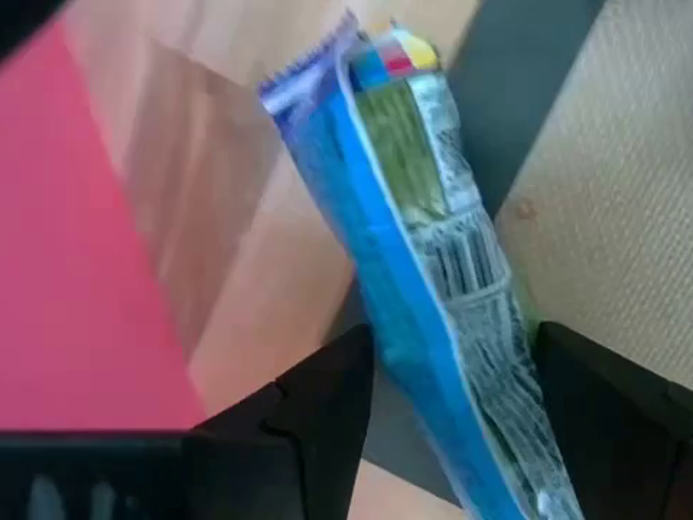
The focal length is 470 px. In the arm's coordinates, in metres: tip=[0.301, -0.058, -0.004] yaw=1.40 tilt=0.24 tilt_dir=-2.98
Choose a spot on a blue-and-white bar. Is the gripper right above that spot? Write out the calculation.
Blue-and-white bar: at (428, 275)
Spot straight below the gripper: (460, 346)
Gap right in the image: about -0.007 m
Gap up in the image: about 0.020 m
Image right, in the arm's axes = (cos(yaw), sin(yaw)) = (cos(1.40), sin(1.40)) = (0.170, 0.985)
Image up, in the arm's axes = (-sin(yaw), cos(yaw)) = (-0.985, 0.170)
Move = gap right * image right + gap up * image up = -0.007 * (0.170, 0.985) + 0.020 * (-0.985, 0.170) = (-0.021, -0.003) m
New position = tip + move = (0.301, -0.058) + (-0.021, -0.003) = (0.280, -0.061) m
Length of the move = sqrt((-0.021)^2 + (-0.003)^2) = 0.021 m
Lined up (within 0.02 m)? 0.021 >= 0.02, so no
